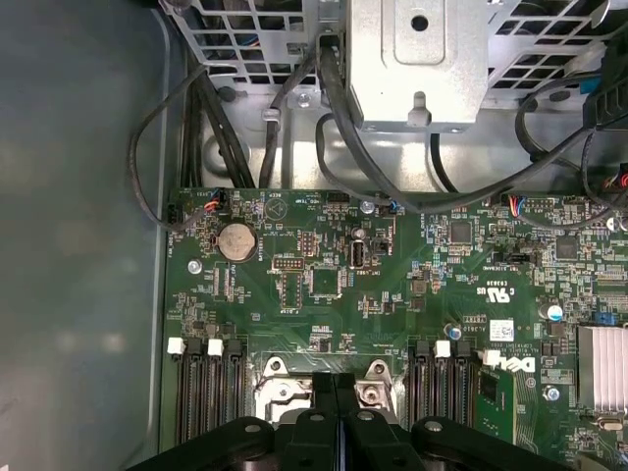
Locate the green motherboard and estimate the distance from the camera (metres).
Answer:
(324, 285), 0.213 metres

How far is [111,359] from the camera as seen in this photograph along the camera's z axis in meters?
0.167

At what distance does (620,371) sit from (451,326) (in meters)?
0.087

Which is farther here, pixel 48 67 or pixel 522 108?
pixel 522 108

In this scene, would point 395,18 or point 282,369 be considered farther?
point 282,369

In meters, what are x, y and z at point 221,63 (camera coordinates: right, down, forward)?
(-0.047, -0.092, 0.202)

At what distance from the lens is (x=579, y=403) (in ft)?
0.678

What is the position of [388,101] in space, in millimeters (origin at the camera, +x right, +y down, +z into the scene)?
(27, -48, 135)

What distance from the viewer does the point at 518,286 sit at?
21.1cm

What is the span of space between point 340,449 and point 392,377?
0.346 ft

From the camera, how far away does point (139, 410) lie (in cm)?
19.3

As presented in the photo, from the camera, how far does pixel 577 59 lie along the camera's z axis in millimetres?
189

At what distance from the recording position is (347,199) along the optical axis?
8.31 inches

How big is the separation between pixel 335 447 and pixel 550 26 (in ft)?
0.612

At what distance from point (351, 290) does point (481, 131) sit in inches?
4.84

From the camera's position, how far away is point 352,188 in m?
0.220

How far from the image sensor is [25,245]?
0.380ft
